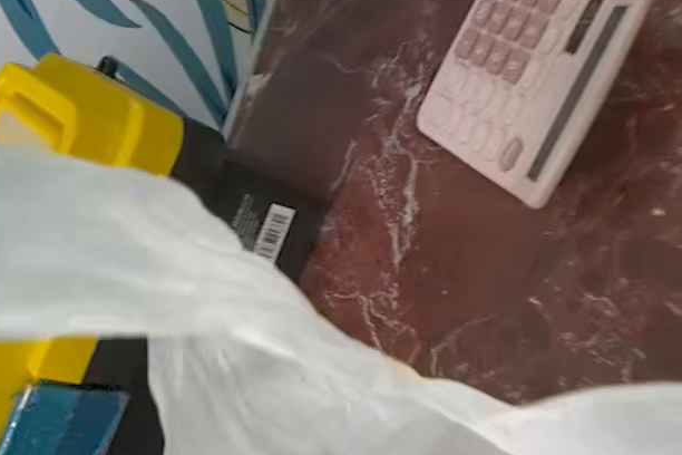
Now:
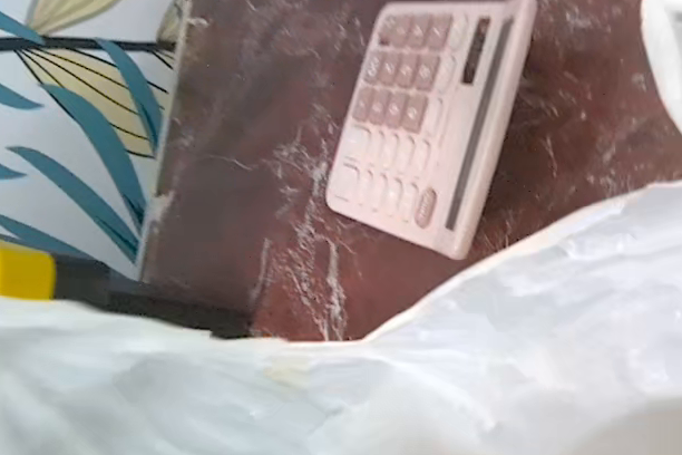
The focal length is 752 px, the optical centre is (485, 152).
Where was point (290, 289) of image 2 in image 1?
[368, 190]
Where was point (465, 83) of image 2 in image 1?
[568, 51]
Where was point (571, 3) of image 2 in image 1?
[679, 0]
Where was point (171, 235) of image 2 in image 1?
[262, 113]
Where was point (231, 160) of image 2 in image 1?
[330, 59]
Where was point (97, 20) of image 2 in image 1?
out of view
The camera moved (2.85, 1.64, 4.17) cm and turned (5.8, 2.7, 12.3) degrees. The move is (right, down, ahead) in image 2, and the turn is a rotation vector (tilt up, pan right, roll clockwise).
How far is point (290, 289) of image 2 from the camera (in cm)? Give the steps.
In image 1: (368, 190)
Lens distortion: small, but non-square pixels can throw off triangulation
Depth by eye ≈ 46.2 cm
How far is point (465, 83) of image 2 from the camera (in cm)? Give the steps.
In image 1: (568, 51)
Lens distortion: small, but non-square pixels can throw off triangulation
Depth by eye ≈ 37.8 cm
